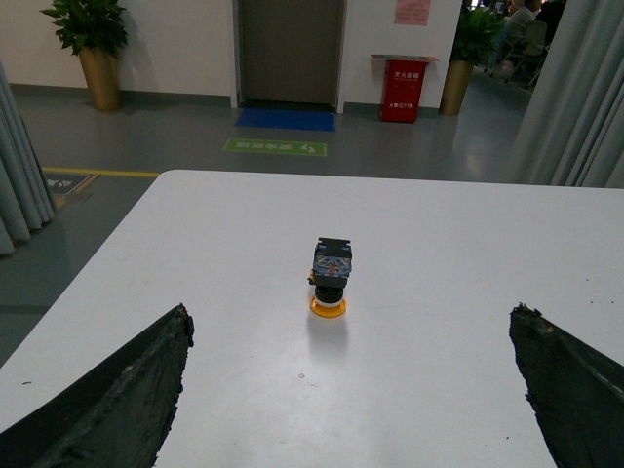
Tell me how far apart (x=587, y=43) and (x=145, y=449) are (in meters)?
1.704

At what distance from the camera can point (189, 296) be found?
41.6cm

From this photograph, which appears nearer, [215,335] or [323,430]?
[323,430]

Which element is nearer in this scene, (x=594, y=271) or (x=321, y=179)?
(x=594, y=271)

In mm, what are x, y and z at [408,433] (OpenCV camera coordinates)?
(71, 143, 287)

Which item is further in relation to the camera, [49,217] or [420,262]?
[49,217]

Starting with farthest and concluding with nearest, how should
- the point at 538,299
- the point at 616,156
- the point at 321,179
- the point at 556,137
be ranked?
the point at 556,137, the point at 616,156, the point at 321,179, the point at 538,299

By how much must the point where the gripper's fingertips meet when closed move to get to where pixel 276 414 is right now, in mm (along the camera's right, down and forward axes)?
(-36, 112, 193)

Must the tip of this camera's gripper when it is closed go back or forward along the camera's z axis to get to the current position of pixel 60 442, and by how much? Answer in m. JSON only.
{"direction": "back", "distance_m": 0.044}

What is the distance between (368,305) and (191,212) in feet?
1.037

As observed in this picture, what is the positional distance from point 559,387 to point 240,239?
46.7 cm

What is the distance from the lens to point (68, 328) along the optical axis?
36.7cm

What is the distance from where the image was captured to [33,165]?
4.970ft

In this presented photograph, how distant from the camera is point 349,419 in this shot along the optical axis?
29.5cm

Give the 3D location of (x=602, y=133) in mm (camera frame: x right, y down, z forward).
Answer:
(947, -349, 1258)

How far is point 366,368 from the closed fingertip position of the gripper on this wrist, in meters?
0.257

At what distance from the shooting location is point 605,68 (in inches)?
49.44

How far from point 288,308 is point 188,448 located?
0.167 metres

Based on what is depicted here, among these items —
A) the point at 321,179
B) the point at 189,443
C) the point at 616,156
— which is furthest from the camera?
the point at 616,156

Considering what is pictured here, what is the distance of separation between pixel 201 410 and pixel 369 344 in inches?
6.20

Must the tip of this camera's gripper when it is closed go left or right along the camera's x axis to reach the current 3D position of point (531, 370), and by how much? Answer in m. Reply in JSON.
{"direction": "right", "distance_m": 0.043}

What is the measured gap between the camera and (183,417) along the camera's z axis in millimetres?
289

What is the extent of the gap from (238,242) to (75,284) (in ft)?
0.630

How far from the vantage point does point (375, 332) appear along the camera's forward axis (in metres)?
0.379

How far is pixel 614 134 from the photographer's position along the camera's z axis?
48.01 inches

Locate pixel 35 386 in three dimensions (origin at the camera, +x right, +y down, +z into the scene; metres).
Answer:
(-0.222, 0.118, 0.310)

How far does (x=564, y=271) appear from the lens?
496 millimetres
